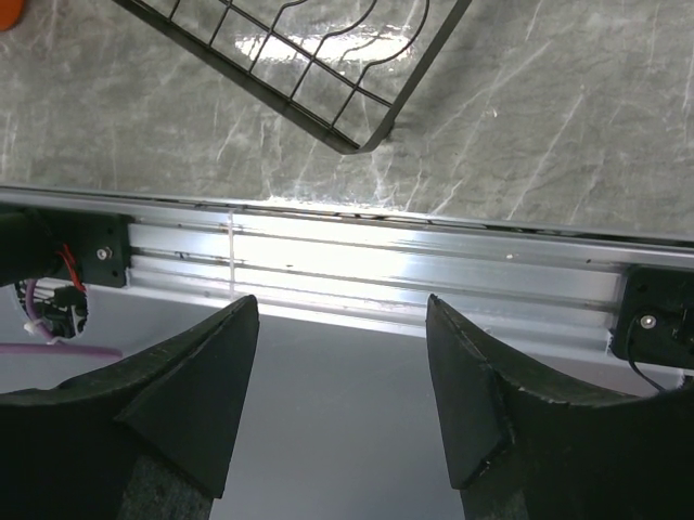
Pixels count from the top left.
Prompt: how far away is the metal rail at pixel (x=434, y=267) from the camera in this shot
Response: approximately 32.7 centimeters

Prompt: Side offset from my fingertips to the metal rail at pixel (x=434, y=267)?
Response: right by 6.4 centimeters

